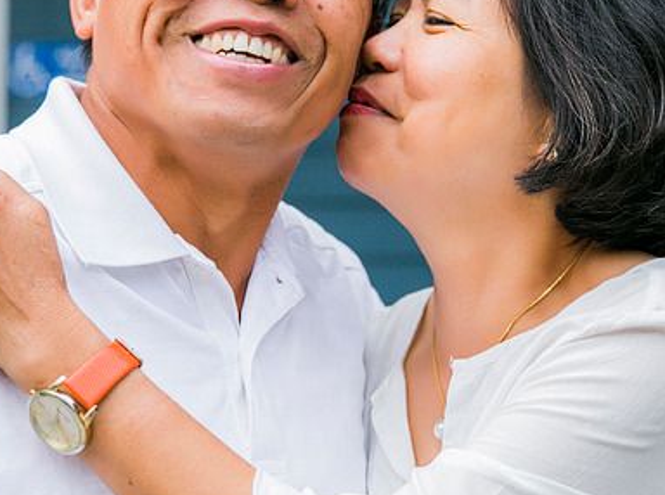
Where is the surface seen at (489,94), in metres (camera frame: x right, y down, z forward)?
(0.18, -0.18, 1.72)

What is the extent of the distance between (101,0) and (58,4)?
10.6ft

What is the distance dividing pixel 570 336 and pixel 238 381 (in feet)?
1.20

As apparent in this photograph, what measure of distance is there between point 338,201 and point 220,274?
3229 mm

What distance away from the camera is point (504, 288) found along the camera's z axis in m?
1.77

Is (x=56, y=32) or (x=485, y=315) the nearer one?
(x=485, y=315)

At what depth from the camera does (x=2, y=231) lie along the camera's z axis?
1.46m

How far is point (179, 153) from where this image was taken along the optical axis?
1.69m

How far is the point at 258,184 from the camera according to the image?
5.75 ft

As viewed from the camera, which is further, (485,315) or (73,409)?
(485,315)

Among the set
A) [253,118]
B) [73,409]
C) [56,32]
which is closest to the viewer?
[73,409]

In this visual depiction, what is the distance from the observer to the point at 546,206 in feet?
5.74

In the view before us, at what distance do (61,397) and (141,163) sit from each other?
1.28ft

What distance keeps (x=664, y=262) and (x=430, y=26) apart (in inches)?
15.3

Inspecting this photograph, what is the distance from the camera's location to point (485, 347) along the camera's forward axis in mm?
1763

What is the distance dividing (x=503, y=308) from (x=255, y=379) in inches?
12.1

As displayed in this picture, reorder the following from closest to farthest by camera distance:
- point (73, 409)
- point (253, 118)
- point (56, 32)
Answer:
point (73, 409) → point (253, 118) → point (56, 32)

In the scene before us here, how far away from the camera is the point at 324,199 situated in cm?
493

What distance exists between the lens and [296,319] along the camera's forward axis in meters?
1.83

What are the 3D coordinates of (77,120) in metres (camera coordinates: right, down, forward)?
(-0.29, -0.14, 1.68)

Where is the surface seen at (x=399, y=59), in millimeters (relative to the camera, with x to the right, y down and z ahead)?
(79, -223, 1781)

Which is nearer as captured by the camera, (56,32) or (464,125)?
(464,125)

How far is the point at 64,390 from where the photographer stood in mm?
1403
